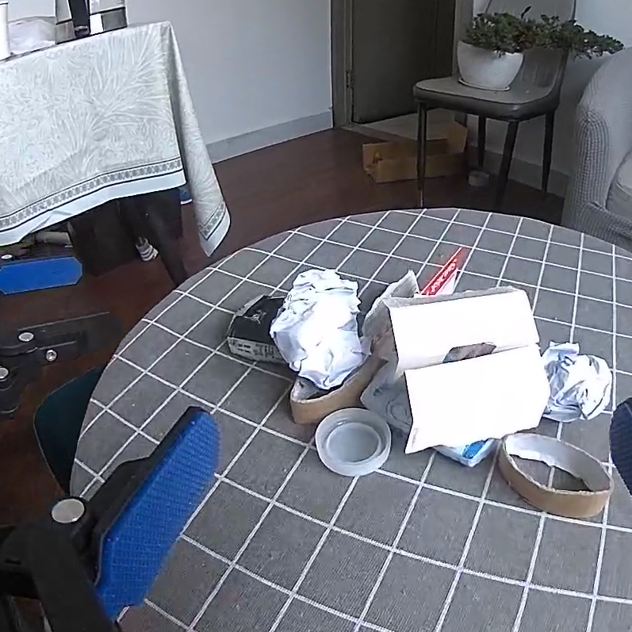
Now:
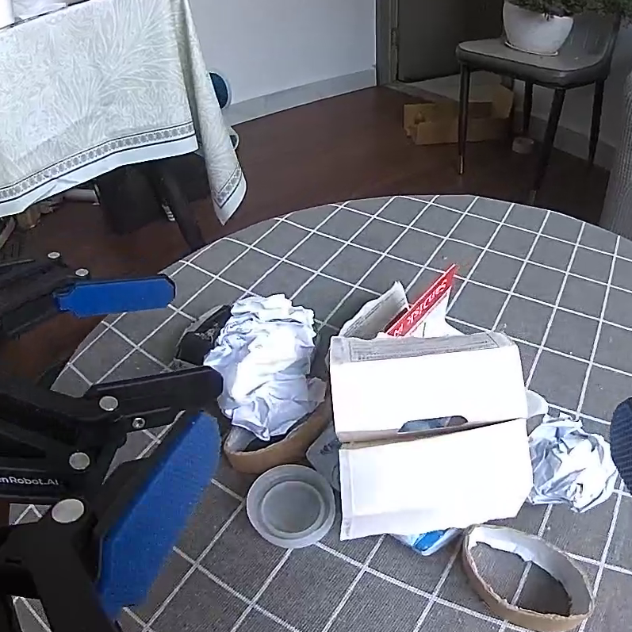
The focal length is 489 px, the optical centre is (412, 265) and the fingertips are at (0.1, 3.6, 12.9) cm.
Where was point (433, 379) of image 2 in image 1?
[467, 316]
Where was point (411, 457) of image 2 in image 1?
[455, 377]
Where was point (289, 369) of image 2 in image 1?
[344, 327]
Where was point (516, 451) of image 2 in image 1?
[533, 368]
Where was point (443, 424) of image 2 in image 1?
[477, 350]
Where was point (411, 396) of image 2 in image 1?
[450, 333]
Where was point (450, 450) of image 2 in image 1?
[484, 370]
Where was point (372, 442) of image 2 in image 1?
[425, 367]
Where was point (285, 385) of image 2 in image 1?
[343, 340]
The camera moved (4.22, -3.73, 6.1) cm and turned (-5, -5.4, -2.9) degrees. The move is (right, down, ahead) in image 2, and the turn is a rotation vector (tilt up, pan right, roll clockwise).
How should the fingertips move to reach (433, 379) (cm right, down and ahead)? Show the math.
Same point in image 1: (467, 316)
Lens distortion: small
Corrected for the turn = (467, 316) rotated by (5, 5.4, 2.9) degrees = (512, 277)
Disparity in y = 277 - 379 = -102 px
Pixels from centre = 277 - 265 = 12 px
Depth = (focal length * move down - pixels from centre * move ahead) / disparity = (489 * (-3.73) - 12 * 6.1) / (-102) = (-1823.97 - 73.2) / (-102) = -1897.17 / (-102) = 18.6 cm
Right of the camera = (x - centre x) * depth / focal length = (433 - 412) * 18.6 / 489 = 0.8 cm
Down from the camera = (y - centre y) * depth / focal length = (379 - 265) * 18.6 / 489 = 4.3 cm
Offset = (right, down, depth) - fingertips = (0.8, 4.3, 18.6) - (0.1, 3.6, 12.9) = (0.7, 0.7, 5.7) cm
Would the fingertips close on that exact spot? no
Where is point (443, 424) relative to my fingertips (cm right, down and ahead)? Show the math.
Same point in image 1: (477, 350)
Lens distortion: small
Corrected for the turn = (477, 350) rotated by (5, 5.4, 2.9) degrees = (520, 312)
Disparity in y = 312 - 424 = -112 px
Pixels from centre = 312 - 265 = 47 px
Depth = (focal length * move down - pixels from centre * move ahead) / disparity = (489 * (-3.73) - 47 * 6.1) / (-112) = (-1823.97 - 286.7) / (-112) = -2110.67 / (-112) = 18.8 cm
Right of the camera ≈ 1.2 cm
Down from the camera ≈ 6.4 cm
Offset = (right, down, depth) - fingertips = (1.2, 6.4, 18.8) - (0.1, 3.6, 12.9) = (1.1, 2.8, 5.9) cm
Would the fingertips close on that exact spot? no
